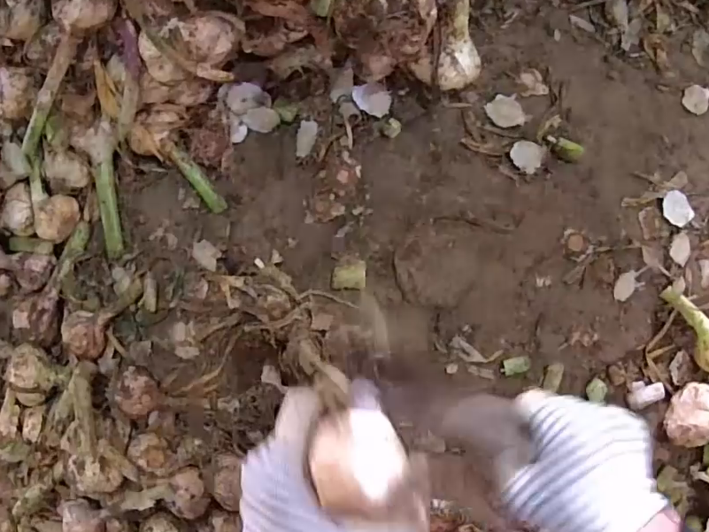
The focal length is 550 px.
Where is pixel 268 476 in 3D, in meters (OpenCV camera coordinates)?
(-0.040, 0.097, 0.238)

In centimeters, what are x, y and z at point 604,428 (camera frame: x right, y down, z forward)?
(14.4, 8.9, 27.9)

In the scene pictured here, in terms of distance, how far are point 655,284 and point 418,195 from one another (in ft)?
0.688

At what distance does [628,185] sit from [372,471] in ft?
1.108

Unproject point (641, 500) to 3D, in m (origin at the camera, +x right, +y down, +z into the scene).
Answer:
(0.177, 0.136, 0.277)

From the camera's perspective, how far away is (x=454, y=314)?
43.2 cm

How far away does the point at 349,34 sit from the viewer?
35.2 centimetres

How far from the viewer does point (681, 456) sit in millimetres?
409

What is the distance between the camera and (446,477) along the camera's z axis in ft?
1.410

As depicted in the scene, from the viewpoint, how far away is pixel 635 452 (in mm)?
292

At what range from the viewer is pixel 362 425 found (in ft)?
0.794

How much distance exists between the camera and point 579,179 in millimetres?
422

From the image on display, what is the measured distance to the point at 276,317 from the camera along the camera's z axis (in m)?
0.427

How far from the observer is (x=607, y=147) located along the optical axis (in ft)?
1.371
